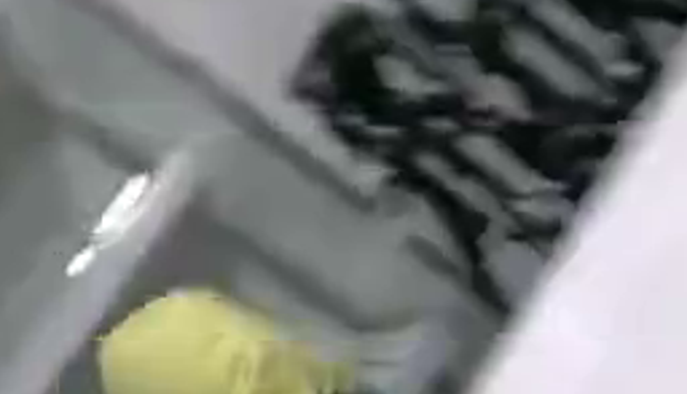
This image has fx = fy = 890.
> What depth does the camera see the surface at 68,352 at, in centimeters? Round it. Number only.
96
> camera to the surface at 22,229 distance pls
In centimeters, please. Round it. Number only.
138
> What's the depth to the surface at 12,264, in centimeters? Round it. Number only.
137
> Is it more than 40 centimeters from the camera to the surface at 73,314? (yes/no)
Yes
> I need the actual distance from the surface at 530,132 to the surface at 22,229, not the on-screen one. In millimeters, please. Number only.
793
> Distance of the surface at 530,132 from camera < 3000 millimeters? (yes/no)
Yes
